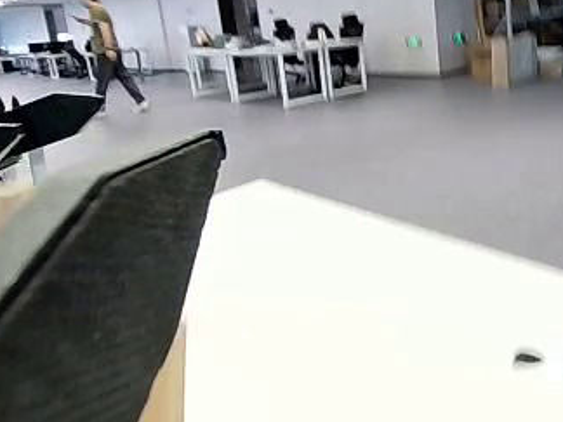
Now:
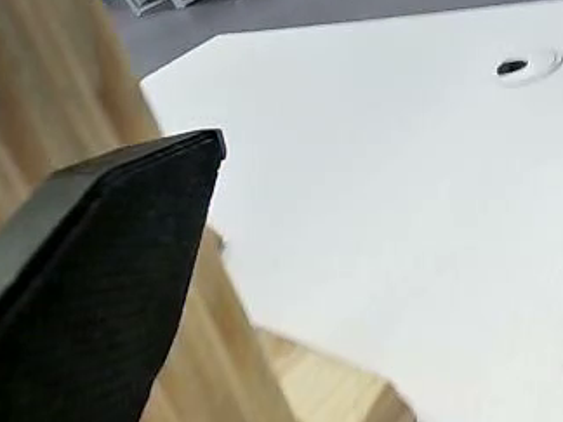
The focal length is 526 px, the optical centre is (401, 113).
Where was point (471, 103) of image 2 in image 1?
[484, 382]
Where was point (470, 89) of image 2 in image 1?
[486, 362]
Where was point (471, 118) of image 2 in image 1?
[480, 404]
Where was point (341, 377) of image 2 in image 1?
out of view
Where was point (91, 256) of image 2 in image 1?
on the gripper
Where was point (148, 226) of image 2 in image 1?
on the gripper
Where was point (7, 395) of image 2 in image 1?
on the gripper
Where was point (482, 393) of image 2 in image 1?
out of view
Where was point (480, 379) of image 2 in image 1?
out of view
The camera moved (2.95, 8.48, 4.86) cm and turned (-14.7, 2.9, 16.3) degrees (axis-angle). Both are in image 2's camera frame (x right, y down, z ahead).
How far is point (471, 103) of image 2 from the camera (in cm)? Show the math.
Same point in image 1: (484, 382)
Lens distortion: small
With the camera's turn undone = (484, 382) rotated by (14.7, -2.9, -16.3) degrees = (499, 202)
Parallax in y = 202 - 103 = 99 px
Pixels from centre = 202 - 113 = 89 px
Depth = (focal length × move down - pixels from centre × move ahead) / parallax = (526 × 8.48 - 89 × 4.86) / 99 = (4460.48 - 432.54) / 99 = 4027.94 / 99 = 40.7 cm
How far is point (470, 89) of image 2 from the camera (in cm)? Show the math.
Same point in image 1: (486, 362)
Lens distortion: small
With the camera's turn undone = (486, 362) rotated by (14.7, -2.9, -16.3) degrees = (496, 185)
Parallax in y = 185 - 89 = 96 px
Pixels from centre = 185 - 113 = 72 px
Depth = (focal length × move down - pixels from centre × move ahead) / parallax = (526 × 8.48 - 72 × 4.86) / 96 = (4460.48 - 349.92) / 96 = 4110.56 / 96 = 42.8 cm
